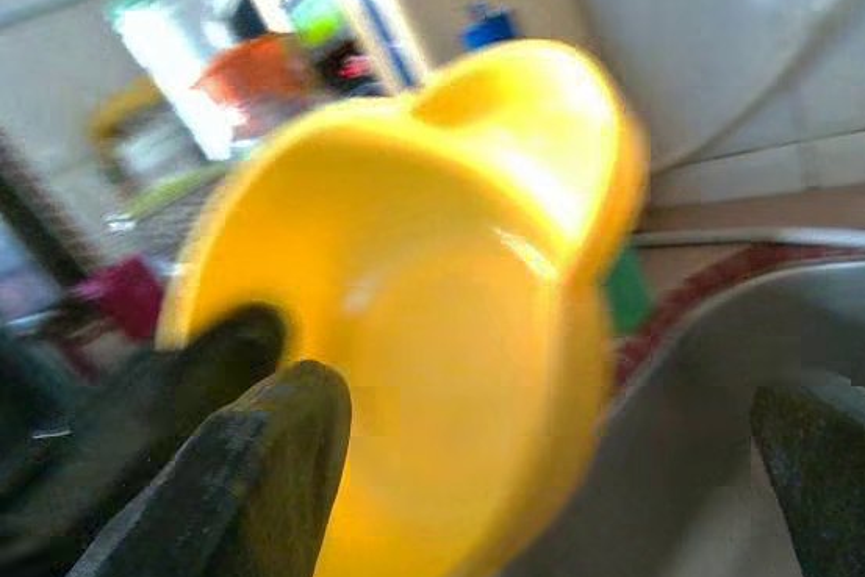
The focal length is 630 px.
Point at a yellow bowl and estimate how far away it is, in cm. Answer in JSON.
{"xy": [429, 235], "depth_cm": 16.8}
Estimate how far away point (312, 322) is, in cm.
17.9
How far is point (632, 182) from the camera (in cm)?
11.4
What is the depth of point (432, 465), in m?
0.17
